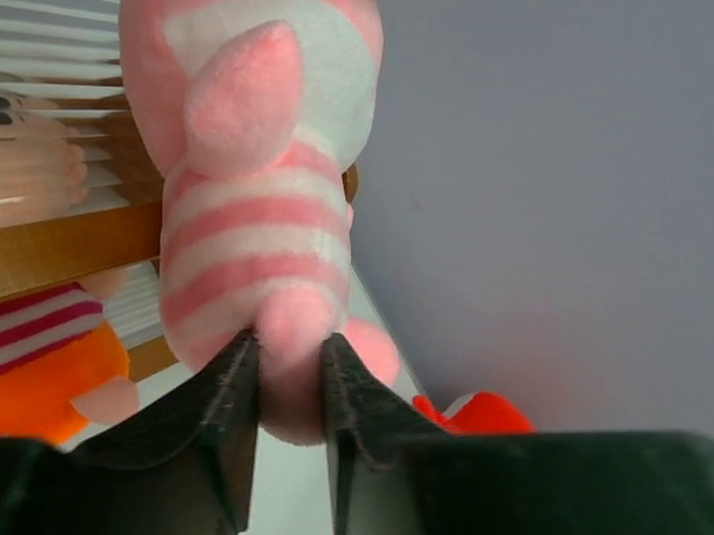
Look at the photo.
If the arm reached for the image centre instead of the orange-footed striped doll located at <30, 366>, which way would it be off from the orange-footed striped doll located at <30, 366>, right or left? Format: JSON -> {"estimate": "right"}
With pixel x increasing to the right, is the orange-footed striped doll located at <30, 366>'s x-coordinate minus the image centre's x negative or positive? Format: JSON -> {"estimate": "negative"}
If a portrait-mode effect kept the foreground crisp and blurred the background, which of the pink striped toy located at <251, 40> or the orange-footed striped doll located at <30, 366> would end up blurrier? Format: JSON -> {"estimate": "the orange-footed striped doll"}
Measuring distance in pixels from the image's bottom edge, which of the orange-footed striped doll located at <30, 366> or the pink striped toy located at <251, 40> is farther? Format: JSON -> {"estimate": "the pink striped toy"}
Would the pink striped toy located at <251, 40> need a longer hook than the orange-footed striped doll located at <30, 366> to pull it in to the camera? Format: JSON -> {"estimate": "no"}
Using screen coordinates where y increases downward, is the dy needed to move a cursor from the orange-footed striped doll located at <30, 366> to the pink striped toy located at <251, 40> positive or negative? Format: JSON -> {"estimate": "negative"}
